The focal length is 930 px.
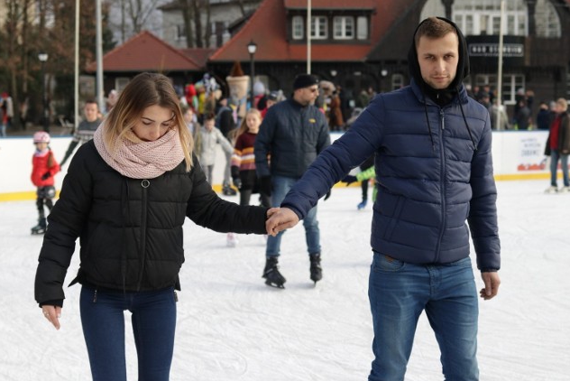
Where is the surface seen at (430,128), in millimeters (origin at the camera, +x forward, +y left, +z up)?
(2891, -451, 191)

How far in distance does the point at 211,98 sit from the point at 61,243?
12039 millimetres

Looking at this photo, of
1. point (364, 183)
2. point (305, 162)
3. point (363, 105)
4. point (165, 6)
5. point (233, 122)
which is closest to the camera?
point (305, 162)

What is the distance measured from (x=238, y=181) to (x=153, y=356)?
237 inches

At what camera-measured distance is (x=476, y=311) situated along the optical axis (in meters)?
2.92

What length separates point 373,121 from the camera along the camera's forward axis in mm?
2918

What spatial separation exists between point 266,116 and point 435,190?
360 centimetres

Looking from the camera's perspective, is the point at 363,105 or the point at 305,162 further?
the point at 363,105

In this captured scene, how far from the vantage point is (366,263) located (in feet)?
25.2

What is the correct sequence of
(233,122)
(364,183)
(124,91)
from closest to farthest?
(124,91) < (364,183) < (233,122)

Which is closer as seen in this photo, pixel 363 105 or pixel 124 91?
pixel 124 91

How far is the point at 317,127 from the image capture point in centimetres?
649

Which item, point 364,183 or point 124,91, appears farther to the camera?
point 364,183

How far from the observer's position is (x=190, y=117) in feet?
41.4

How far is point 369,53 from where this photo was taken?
34.4 m

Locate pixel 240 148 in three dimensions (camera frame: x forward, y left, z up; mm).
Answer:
(8523, 408, 383)

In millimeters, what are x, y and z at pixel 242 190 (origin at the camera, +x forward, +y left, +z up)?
(8734, 401, 4)

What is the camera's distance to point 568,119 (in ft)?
47.2

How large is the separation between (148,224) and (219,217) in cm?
30

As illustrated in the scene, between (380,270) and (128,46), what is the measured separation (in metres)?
35.4

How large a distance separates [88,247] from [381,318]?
3.05ft

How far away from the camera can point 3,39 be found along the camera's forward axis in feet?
107

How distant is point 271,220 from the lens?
113 inches
